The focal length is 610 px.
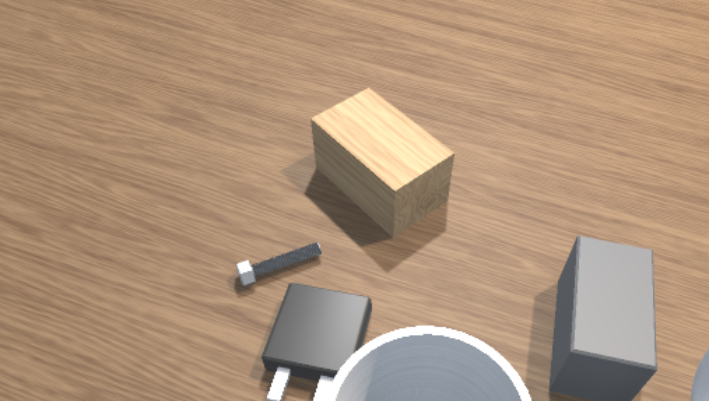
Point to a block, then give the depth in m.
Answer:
(604, 323), 0.270 m

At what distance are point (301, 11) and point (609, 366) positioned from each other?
38.4cm

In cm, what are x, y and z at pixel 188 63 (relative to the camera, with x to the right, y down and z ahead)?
(-12.4, -10.3, 48.1)

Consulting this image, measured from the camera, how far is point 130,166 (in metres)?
0.409

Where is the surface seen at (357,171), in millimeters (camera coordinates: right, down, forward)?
(2, -17, 358)

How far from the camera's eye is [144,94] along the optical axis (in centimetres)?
45.8

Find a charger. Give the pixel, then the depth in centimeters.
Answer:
(313, 337), 30.4 centimeters

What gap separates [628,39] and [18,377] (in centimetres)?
48.7

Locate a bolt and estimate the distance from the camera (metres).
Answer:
(276, 263), 0.345 metres

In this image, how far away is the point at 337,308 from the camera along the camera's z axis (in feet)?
1.034

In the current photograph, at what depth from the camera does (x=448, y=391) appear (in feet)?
0.718

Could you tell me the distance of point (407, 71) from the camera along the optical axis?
470mm

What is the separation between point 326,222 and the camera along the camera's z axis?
374mm

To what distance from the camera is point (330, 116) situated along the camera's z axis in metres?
0.374

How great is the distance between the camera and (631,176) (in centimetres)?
39.3
